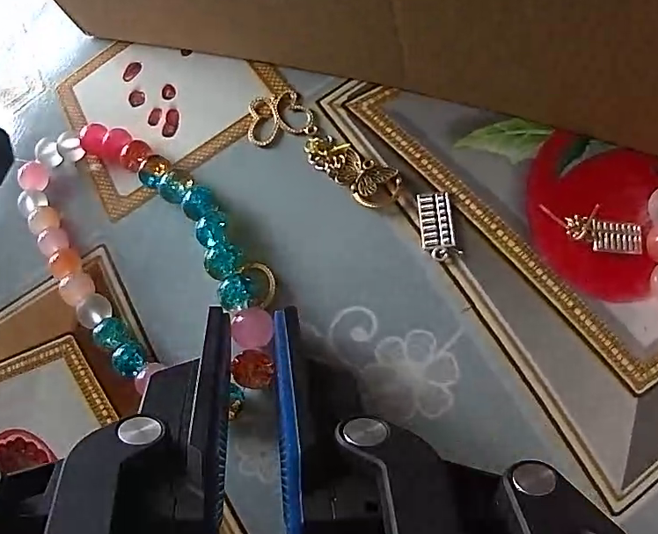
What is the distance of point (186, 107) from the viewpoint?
167 mm

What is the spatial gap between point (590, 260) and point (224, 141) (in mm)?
111

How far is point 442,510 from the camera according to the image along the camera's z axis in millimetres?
69

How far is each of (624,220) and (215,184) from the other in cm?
11.7

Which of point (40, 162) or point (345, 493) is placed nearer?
point (345, 493)

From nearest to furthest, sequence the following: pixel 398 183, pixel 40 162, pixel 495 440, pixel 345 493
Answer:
1. pixel 345 493
2. pixel 495 440
3. pixel 398 183
4. pixel 40 162

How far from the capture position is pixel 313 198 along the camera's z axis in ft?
0.49

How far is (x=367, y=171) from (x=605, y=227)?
68 mm

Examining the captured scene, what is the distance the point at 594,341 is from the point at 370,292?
6.0cm

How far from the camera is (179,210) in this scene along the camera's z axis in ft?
0.51

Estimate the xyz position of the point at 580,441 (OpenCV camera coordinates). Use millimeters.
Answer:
(62, 44, 119)

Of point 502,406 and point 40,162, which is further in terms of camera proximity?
point 40,162

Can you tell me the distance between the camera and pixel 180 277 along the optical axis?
5.89 inches

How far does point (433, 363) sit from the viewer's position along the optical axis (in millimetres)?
131

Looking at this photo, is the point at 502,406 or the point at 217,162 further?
the point at 217,162

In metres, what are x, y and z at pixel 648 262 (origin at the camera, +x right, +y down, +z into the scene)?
(0.086, 0.001, 0.127)

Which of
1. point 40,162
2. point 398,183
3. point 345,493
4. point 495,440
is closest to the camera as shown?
point 345,493

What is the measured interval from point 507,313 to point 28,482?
0.365 feet

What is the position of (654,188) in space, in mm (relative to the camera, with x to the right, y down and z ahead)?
(91, -18, 130)

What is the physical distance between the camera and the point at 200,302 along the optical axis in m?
0.15

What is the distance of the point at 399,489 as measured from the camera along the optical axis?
7.3 centimetres

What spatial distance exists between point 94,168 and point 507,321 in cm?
13.6

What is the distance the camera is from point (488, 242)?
0.450ft
